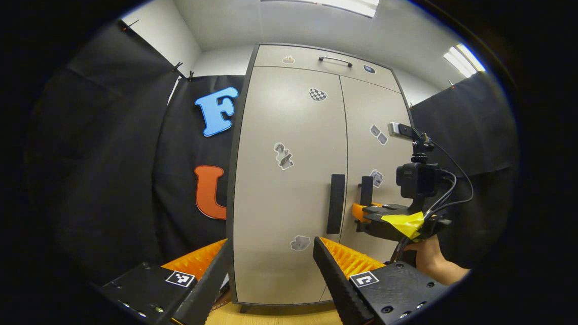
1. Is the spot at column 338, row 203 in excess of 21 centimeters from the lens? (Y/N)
Y
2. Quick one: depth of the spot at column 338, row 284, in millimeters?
69 millimeters
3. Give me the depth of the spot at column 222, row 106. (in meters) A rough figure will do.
0.75 meters
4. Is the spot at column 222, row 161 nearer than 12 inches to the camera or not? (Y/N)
N
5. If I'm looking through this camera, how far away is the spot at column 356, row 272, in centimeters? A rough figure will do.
8 centimeters
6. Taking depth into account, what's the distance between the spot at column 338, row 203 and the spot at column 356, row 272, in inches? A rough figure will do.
9 inches
